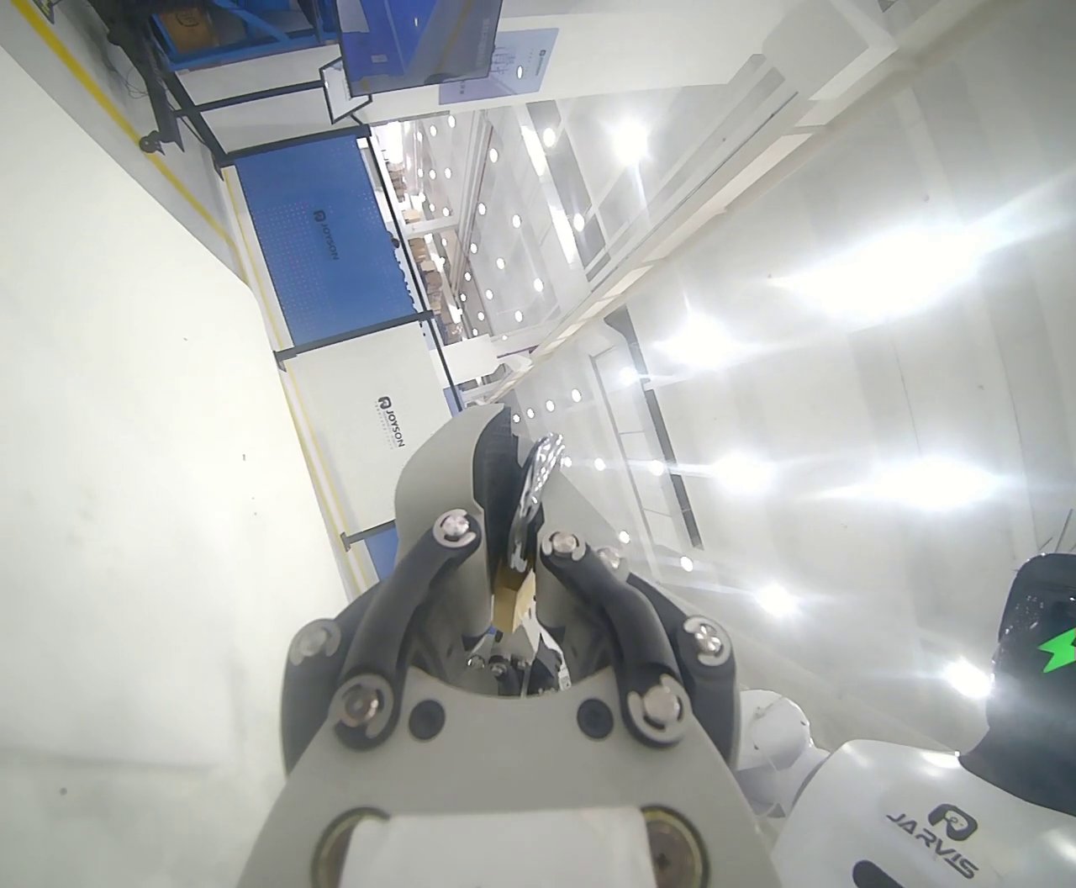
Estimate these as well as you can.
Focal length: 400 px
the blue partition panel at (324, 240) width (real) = 0.903 metres.
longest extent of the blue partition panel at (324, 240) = 1.449 metres.
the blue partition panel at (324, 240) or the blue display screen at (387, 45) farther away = The blue partition panel.
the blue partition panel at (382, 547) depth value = 3.127 metres.
